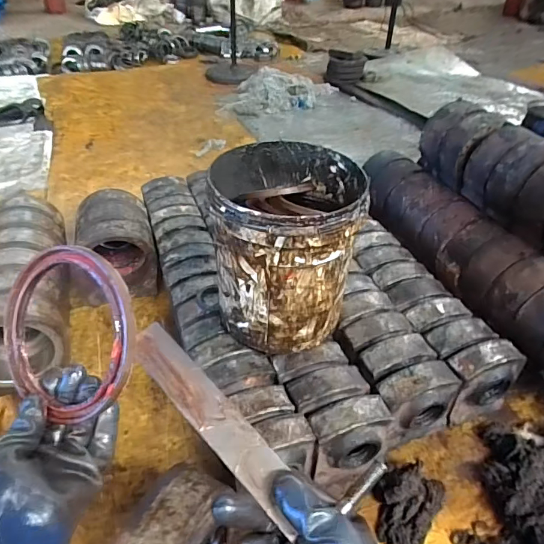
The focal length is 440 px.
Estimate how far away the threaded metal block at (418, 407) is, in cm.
95.1
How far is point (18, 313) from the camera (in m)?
0.389
